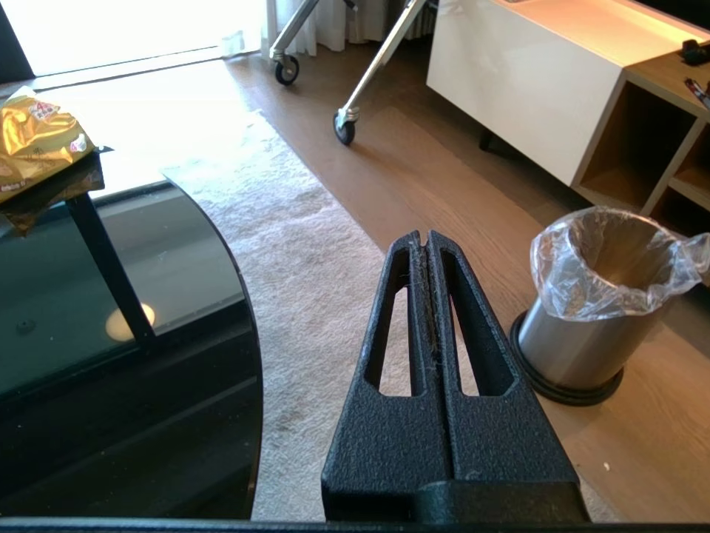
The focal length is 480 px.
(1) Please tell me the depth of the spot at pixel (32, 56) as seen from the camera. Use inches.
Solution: about 64.7 inches
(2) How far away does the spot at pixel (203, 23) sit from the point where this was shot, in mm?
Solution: about 1783 millimetres
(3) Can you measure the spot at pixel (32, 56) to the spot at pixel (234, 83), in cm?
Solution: about 64.8 centimetres
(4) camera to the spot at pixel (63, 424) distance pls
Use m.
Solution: about 0.370 metres
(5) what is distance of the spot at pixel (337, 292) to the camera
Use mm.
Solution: about 1042 millimetres
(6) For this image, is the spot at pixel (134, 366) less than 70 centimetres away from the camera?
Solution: yes
